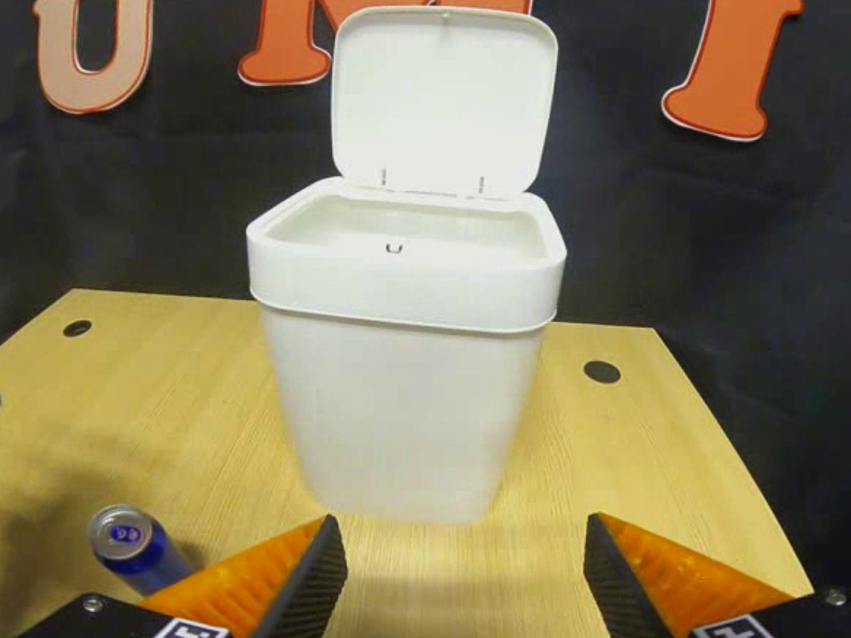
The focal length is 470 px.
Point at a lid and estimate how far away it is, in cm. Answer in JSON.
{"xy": [439, 66], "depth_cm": 32.0}
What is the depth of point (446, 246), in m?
0.404
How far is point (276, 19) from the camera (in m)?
0.366
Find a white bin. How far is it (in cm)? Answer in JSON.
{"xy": [407, 255], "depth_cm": 23.4}
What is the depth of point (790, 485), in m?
0.628
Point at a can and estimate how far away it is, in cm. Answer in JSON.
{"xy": [136, 551], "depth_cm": 20.6}
